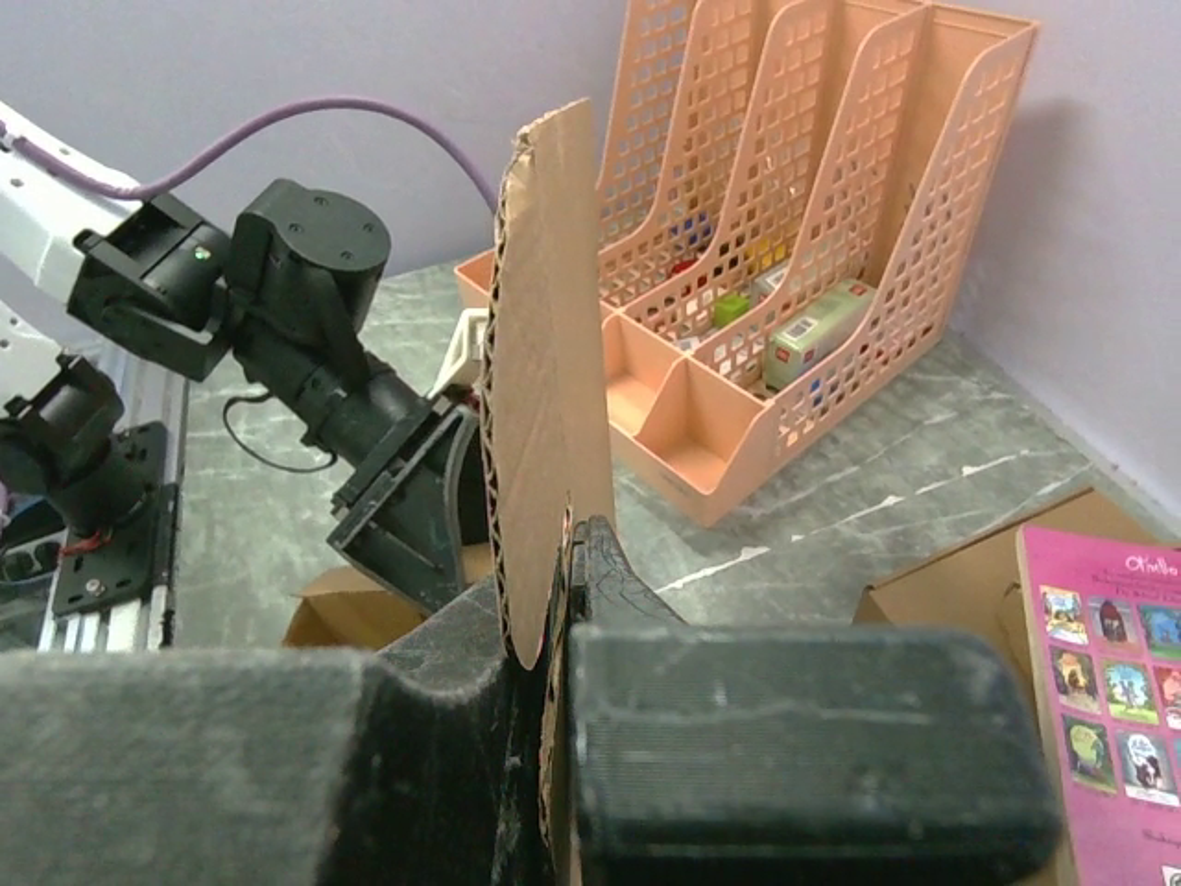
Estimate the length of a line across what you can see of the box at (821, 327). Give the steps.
Actual span ≈ 12.5 cm
Opposite edges: (764, 370), (873, 288)
Apparent span = sqrt((873 - 764)^2 + (370 - 288)^2) = 136 px
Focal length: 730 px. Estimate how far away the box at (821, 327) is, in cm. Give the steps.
Depth = focal length * actual span / apparent span = 730 * 12.5 / 136 = 67.1 cm
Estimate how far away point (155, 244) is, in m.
0.38
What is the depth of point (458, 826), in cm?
5.2
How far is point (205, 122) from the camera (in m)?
0.70
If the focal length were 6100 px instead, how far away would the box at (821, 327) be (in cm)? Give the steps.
Depth = focal length * actual span / apparent span = 6100 * 12.5 / 136 = 560.7 cm
